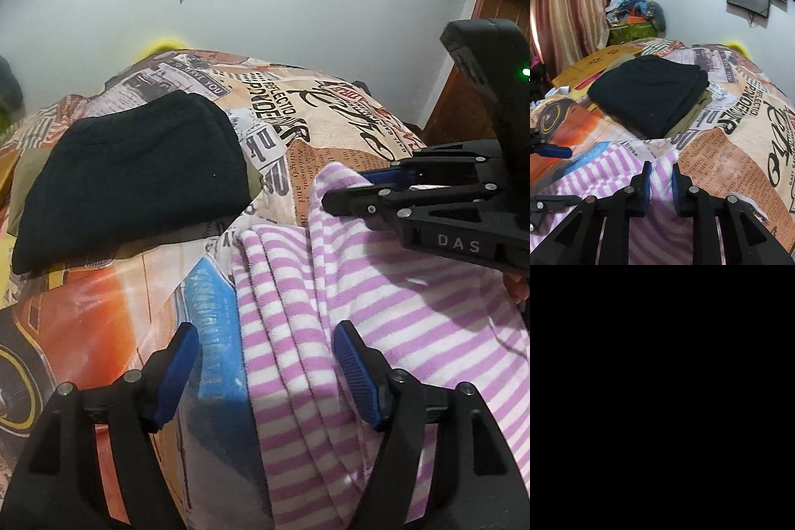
Query: So is the point at (701, 121) further from the camera than 13 centimeters, would you say?
[1] No [2] Yes
Result: 2
Query: Depth reading at the point at (649, 171)?
[1] 10.6 centimeters [2] 18.9 centimeters
Result: 1
Query: In terms of depth, which comes first from the camera: the point at (614, 41) or the point at (568, 49)?
[1] the point at (568, 49) [2] the point at (614, 41)
Result: 1
Query: Could you figure out which of the point at (589, 53) and the point at (650, 98) is farther away?
[1] the point at (650, 98) [2] the point at (589, 53)
Result: 2
Query: Looking at this photo, what's the depth of the point at (729, 120)?
[1] 21.5 centimeters [2] 35.9 centimeters
Result: 1
